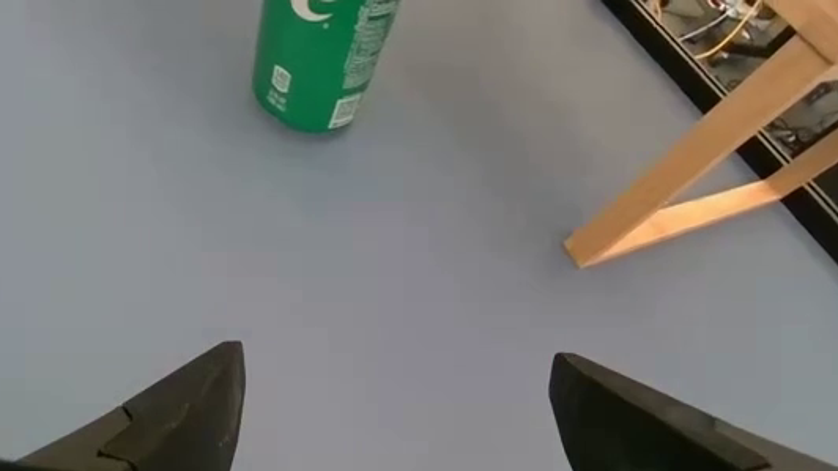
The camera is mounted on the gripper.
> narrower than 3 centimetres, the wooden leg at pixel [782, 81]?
yes
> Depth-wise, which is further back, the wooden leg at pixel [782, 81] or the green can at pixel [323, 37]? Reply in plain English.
The green can is farther.
